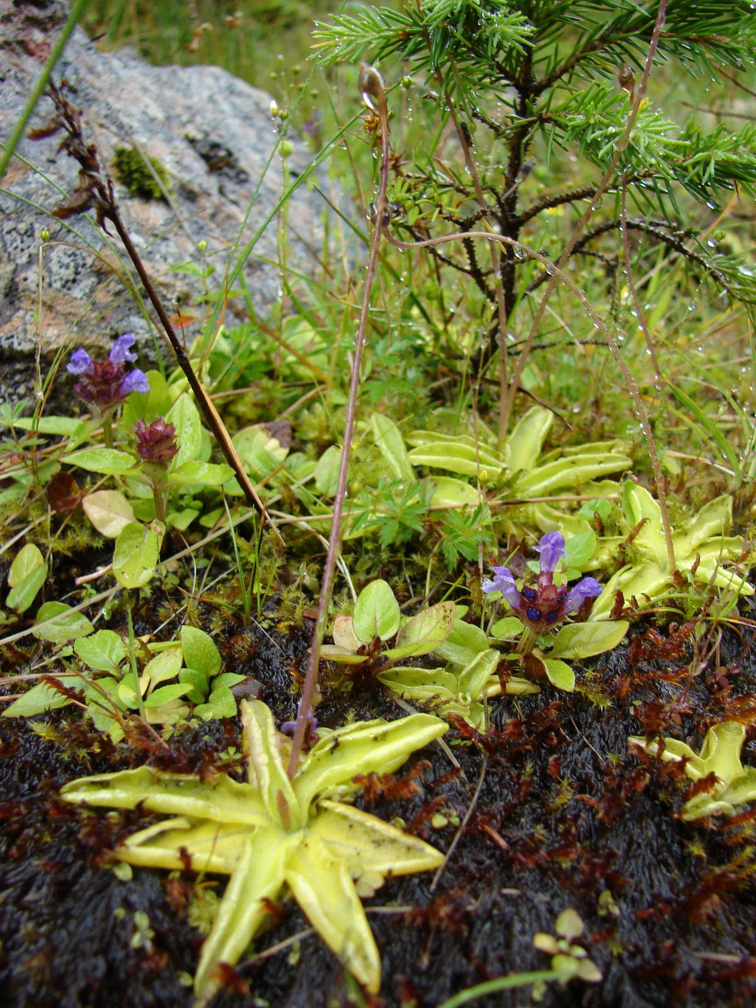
What is the true length of the yellow-green succulent leaf at [171, 794], not its size in pixels?
40 millimetres
For a two-finger grasp, how wide is the plant rosette at [278, 834]?
73 millimetres
Before I go further, how long is the dried brown stem at [332, 550]?
138 millimetres
Planning a pinch grasp on the green leaf at [363, 752]: how wide is it?
11 millimetres
